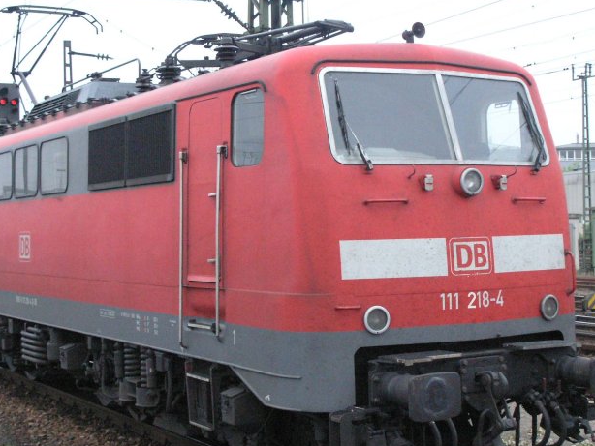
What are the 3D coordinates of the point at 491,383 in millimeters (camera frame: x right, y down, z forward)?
(1336, 1106, 6380)

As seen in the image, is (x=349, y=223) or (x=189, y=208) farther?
(x=189, y=208)

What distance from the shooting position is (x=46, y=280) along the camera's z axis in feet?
34.8

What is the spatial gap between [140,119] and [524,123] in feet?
11.1

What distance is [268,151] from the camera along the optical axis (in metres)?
6.59

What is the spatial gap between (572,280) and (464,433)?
58.8 inches

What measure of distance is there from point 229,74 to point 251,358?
2.20m

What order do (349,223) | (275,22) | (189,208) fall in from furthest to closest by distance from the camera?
(275,22), (189,208), (349,223)

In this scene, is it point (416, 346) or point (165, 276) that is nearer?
point (416, 346)

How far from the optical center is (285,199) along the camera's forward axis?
6.37 m

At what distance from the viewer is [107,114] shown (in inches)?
362

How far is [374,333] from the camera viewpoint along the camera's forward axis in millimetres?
6309

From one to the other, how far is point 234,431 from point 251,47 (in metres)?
3.26

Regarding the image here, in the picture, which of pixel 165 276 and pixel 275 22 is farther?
pixel 275 22

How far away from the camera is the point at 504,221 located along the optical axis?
7004 millimetres

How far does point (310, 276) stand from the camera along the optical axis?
6206 millimetres

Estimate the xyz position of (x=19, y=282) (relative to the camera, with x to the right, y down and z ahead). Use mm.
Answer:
(-3412, 728, 11578)

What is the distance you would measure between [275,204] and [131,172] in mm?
2576

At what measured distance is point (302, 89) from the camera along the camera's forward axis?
6534mm

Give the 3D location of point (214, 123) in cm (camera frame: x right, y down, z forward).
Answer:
(-64, -77, 729)

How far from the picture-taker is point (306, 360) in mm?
6185

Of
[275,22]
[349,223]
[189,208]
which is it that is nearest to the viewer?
[349,223]

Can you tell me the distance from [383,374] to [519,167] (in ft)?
6.94
